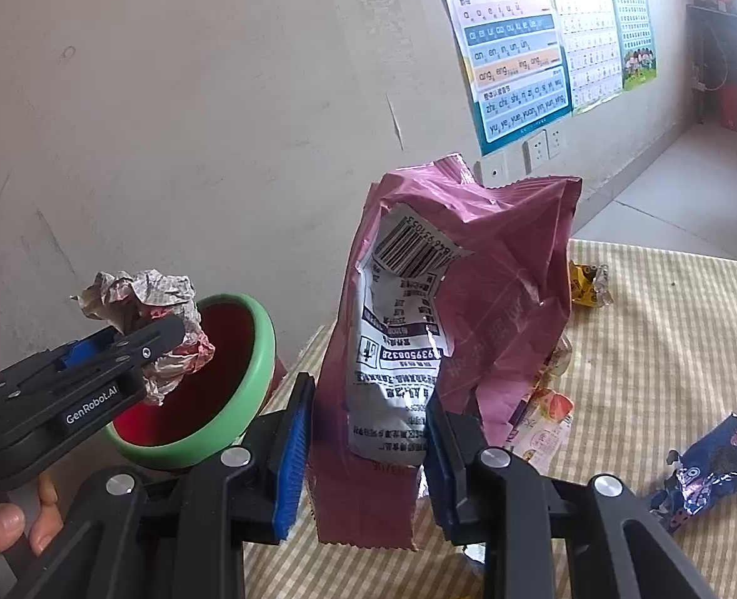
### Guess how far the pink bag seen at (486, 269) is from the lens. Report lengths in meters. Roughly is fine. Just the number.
0.11

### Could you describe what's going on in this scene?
A black gripper with blue pads holds up an empty-looking pink wrapper, while another gripper on the left holds a crumpled piece of paper or foil near a round green-rimmed container. Several more wrappers lie on a checked cloth. Behind it all is a plain wall with educational charts on it.

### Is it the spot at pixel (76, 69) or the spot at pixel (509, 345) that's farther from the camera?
spot at pixel (76, 69)

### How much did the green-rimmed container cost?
I can't tell its price from the photo.

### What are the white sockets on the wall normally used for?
Plugging in electrical devices

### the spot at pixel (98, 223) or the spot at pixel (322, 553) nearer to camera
spot at pixel (322, 553)

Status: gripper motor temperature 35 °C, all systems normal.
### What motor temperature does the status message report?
The status message reports a gripper motor temperature of 35 °C.

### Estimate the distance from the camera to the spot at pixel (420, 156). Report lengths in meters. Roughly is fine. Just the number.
0.70

